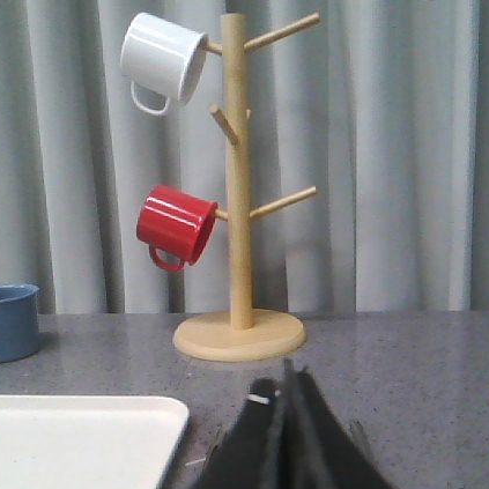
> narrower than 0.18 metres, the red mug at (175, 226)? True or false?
True.
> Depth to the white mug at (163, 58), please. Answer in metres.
Approx. 0.539 metres.
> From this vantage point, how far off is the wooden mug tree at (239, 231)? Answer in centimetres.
Approx. 61.4 centimetres.
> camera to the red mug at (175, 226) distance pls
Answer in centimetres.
Approx. 59.3 centimetres.
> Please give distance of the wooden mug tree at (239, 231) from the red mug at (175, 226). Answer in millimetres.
Approx. 69 millimetres.
